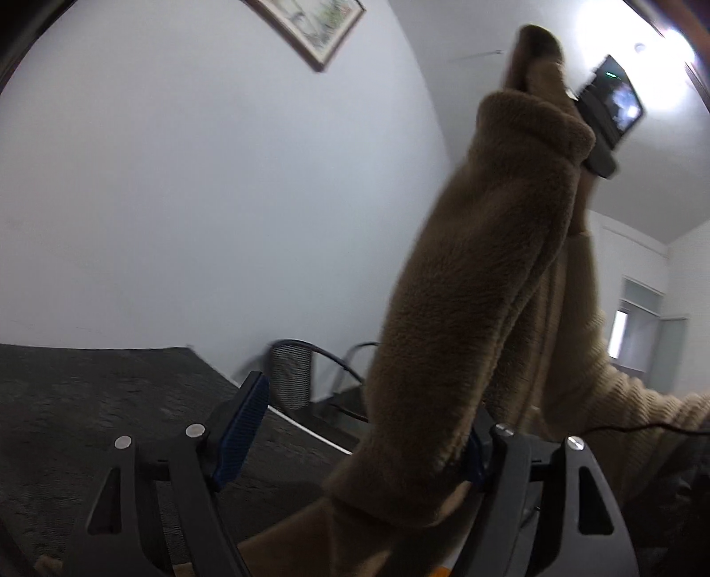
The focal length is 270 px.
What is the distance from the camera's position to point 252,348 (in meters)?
1.11

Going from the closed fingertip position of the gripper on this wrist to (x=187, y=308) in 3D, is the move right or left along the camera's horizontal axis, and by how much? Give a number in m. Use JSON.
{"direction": "left", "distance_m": 0.552}

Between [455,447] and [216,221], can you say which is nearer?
[455,447]

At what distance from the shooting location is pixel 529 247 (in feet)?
0.23

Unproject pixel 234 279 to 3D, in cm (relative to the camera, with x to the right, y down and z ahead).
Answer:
(-42.8, -8.3, 95.0)

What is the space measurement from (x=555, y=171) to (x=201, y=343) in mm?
1050

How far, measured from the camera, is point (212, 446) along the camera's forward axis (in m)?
0.07

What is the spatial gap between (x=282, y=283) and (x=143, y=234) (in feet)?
2.09

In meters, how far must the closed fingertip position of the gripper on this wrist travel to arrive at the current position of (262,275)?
0.99

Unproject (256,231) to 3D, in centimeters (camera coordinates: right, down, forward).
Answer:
(-35.3, -26.6, 96.5)

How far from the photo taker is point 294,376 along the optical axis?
1.35 m

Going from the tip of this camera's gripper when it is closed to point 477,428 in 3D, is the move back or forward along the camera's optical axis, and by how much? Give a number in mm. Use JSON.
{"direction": "back", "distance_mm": 52}

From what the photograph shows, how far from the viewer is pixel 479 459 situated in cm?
6.6

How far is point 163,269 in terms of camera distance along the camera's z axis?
2.296 feet

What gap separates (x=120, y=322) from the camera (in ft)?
1.99

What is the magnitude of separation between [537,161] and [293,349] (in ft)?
4.31

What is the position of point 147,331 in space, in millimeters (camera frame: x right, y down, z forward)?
(-650, 95, 694)

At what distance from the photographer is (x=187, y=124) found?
59.2cm

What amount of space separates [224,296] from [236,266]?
120mm

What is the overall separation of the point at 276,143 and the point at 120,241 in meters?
0.66

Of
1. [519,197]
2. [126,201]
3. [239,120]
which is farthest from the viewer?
[239,120]

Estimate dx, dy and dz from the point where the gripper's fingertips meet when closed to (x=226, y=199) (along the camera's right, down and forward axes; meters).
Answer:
(-0.418, -0.384, 0.685)

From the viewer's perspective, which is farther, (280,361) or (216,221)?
(280,361)

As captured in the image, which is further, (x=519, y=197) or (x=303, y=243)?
(x=303, y=243)

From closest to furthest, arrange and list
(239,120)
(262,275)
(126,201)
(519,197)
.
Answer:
(519,197) → (126,201) → (239,120) → (262,275)

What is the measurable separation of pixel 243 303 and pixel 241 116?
0.71m

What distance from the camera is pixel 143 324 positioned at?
2.224 ft
